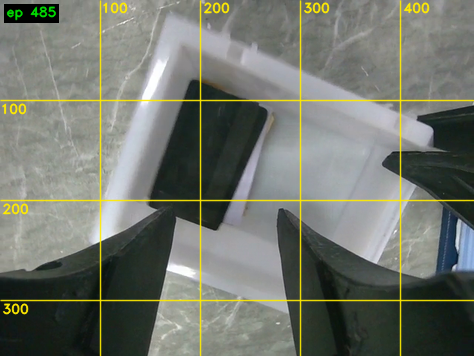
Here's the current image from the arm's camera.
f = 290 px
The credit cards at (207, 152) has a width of 5.4 cm.
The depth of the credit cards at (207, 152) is 19.6 cm.
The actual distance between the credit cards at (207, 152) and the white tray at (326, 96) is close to 8.6 cm.
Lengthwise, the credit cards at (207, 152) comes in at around 9.1 cm.
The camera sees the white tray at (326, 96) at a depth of 14.3 cm.
